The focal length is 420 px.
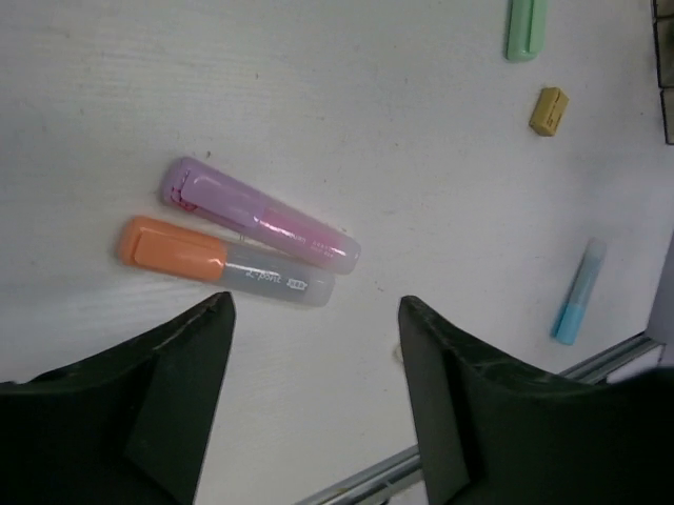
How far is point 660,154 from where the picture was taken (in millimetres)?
490

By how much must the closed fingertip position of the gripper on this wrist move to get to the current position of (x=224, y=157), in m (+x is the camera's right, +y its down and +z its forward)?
(-0.046, -0.066, 0.055)

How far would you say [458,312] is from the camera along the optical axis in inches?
13.65

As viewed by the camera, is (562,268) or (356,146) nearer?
(356,146)

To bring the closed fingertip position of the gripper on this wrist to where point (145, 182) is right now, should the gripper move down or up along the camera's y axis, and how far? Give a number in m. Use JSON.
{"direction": "up", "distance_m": 0.050}

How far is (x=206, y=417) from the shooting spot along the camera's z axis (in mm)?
122

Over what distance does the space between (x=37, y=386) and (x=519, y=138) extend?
35.3 centimetres

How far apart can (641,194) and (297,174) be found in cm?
47.3

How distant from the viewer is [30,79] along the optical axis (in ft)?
0.509

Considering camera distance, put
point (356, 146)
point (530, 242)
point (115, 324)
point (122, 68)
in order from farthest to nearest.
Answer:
point (530, 242), point (356, 146), point (115, 324), point (122, 68)

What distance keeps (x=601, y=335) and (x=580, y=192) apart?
0.233 meters

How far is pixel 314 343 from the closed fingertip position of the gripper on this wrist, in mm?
125

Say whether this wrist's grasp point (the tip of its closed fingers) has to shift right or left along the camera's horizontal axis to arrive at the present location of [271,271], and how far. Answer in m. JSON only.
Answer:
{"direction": "left", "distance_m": 0.026}

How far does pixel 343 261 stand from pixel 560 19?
268mm

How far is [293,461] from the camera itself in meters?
0.285

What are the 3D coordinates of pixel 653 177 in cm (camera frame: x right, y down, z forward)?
(39.4, -9.6, 49.6)

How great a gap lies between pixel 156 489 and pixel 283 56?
0.635 ft

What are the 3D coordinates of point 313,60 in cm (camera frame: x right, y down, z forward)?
(-0.8, -10.3, 21.7)

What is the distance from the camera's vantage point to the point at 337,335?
27.7 centimetres

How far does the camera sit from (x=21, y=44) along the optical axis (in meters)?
0.152

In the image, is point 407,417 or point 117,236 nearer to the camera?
point 117,236

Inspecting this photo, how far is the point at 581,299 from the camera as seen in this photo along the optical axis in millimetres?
441

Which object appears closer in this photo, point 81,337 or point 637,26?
point 81,337

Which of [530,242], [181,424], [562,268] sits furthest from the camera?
[562,268]

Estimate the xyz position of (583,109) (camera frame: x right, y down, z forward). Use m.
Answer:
(0.233, -0.134, 0.374)

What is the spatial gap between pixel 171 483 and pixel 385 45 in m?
0.238

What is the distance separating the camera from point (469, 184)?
31.2 cm
